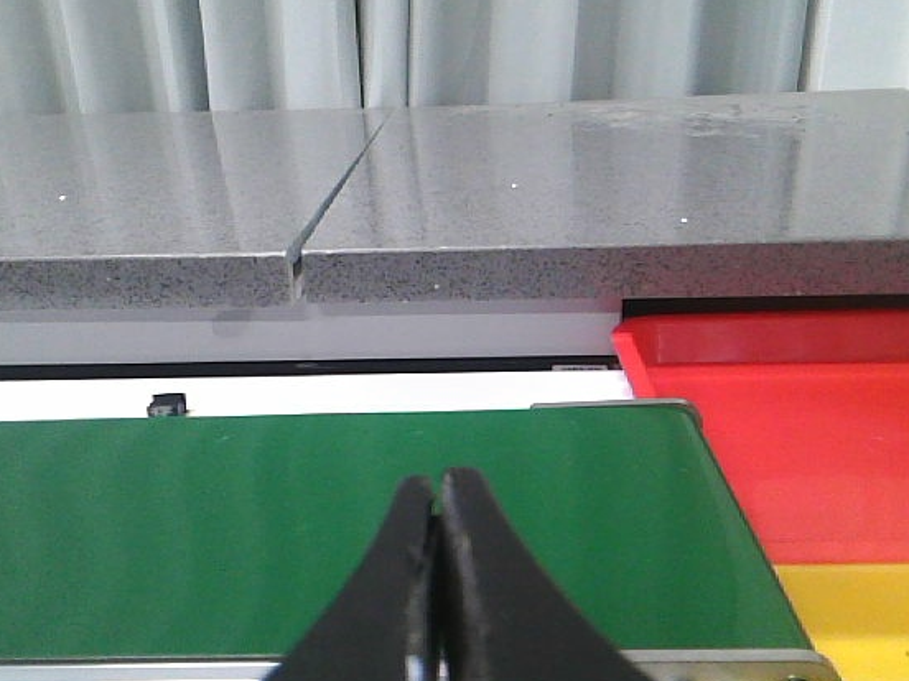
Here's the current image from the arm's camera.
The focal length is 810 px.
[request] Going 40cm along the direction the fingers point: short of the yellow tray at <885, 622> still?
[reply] No.
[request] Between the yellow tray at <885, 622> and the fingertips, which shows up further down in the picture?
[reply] The yellow tray at <885, 622>.
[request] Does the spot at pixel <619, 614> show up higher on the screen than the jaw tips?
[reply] No.
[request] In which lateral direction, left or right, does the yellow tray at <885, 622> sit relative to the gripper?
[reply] right
